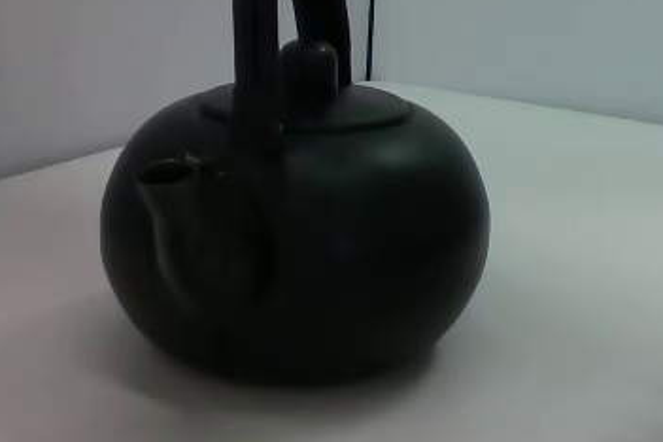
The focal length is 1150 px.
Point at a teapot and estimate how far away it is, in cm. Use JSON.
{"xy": [297, 216], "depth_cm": 35.0}
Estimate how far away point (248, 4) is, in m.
0.35
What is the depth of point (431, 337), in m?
0.39
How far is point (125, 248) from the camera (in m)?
0.37
